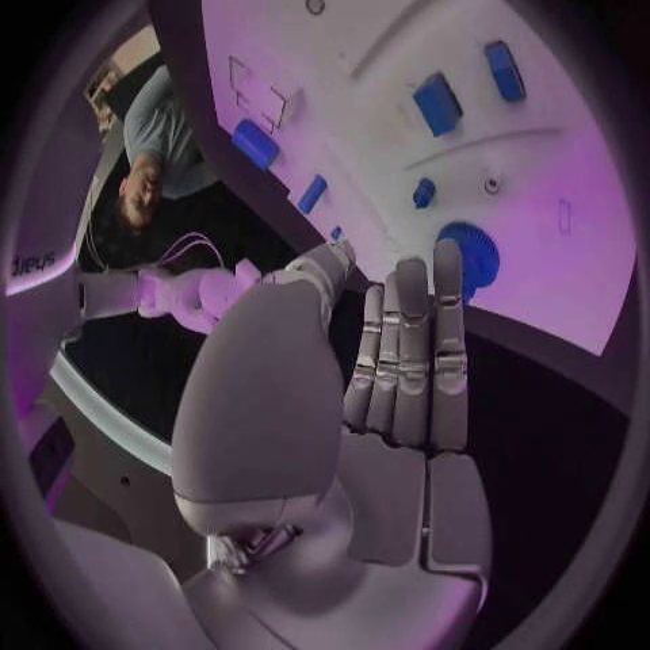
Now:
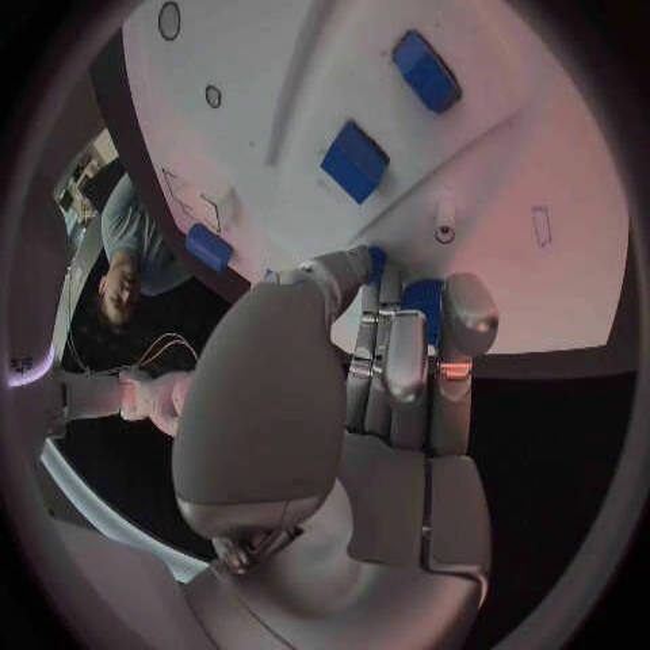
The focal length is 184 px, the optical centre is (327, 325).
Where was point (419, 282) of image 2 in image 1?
[461, 223]
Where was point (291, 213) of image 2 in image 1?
[360, 126]
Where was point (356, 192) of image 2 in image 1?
[434, 127]
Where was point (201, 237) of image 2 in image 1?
[249, 132]
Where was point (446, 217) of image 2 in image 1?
[495, 173]
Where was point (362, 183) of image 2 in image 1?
[440, 122]
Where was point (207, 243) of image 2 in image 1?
[255, 139]
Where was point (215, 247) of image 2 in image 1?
[262, 145]
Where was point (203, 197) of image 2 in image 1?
[273, 89]
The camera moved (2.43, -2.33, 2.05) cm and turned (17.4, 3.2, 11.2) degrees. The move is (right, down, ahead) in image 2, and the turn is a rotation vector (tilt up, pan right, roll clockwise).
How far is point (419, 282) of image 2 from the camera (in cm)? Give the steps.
Same point in image 1: (461, 223)
Lens distortion: too large to triangulate
Depth ≈ 12.4 cm
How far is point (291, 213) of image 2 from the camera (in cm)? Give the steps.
Same point in image 1: (360, 126)
Lens distortion: too large to triangulate
Depth ≈ 12.6 cm
